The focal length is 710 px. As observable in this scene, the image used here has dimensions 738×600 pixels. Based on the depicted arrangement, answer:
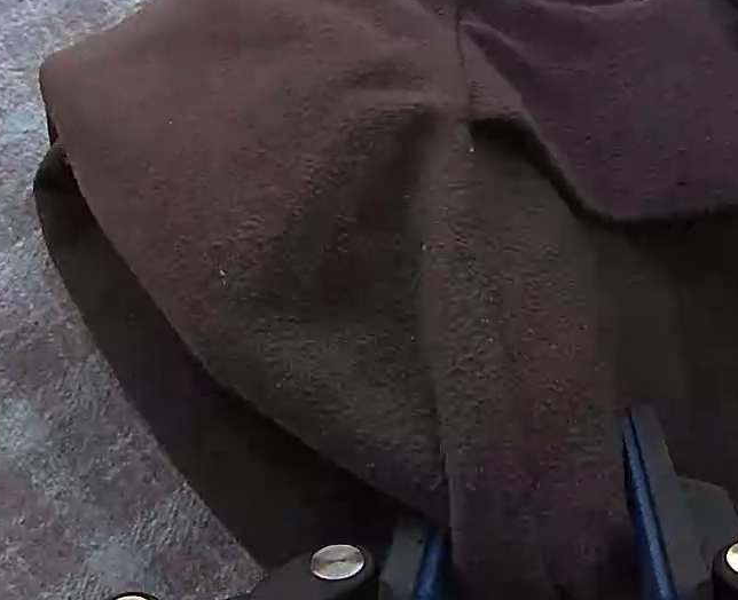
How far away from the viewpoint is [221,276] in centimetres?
12.2

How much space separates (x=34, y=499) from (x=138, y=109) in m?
0.10

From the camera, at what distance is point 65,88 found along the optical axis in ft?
0.46

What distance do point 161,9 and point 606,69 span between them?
105mm

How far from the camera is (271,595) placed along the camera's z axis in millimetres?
77

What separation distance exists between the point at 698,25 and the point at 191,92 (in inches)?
5.02

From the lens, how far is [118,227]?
13.2cm

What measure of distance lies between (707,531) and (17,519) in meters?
0.15

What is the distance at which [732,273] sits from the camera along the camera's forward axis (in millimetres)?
138

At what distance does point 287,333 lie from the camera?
0.394ft

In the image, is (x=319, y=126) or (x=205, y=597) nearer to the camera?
(x=319, y=126)

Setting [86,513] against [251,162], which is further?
[86,513]

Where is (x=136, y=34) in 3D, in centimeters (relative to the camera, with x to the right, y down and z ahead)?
(-5.4, -5.6, 14.3)

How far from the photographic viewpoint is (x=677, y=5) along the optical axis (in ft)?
0.53

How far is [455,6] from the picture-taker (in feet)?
0.52

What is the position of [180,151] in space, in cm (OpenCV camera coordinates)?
(-3.7, -2.7, 13.2)

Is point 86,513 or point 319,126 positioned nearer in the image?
point 319,126

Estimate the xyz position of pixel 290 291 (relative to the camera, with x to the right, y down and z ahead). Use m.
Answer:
(-0.014, -0.001, 0.121)

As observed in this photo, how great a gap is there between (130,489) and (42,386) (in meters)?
0.03

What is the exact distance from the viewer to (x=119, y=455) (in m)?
0.17
